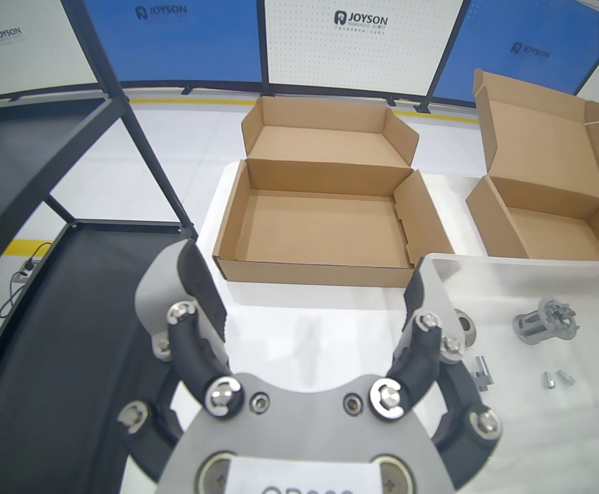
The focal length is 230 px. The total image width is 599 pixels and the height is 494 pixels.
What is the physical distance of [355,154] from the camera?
1.470 feet

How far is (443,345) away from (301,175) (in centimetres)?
37.2

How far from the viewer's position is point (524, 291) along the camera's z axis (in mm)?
319

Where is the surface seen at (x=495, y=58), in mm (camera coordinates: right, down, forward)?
(1431, -1372, 1430)

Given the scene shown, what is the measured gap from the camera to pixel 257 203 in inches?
16.25

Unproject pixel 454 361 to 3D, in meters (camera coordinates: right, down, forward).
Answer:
(0.056, 0.040, 0.077)

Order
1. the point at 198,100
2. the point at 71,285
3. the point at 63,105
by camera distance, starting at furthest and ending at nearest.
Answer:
the point at 198,100 → the point at 71,285 → the point at 63,105

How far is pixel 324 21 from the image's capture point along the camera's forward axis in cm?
128.3

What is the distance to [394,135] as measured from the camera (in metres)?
0.479

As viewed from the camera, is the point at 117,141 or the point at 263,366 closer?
the point at 263,366

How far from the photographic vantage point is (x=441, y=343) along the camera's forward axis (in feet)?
0.261

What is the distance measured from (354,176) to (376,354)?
29.7cm

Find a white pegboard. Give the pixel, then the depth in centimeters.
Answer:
(355,51), 140.3 centimeters

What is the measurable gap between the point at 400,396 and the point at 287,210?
371 millimetres

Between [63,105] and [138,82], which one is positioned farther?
[138,82]

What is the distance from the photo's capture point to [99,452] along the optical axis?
297 millimetres

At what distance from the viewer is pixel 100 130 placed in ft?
1.012

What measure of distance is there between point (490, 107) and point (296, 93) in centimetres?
153.1
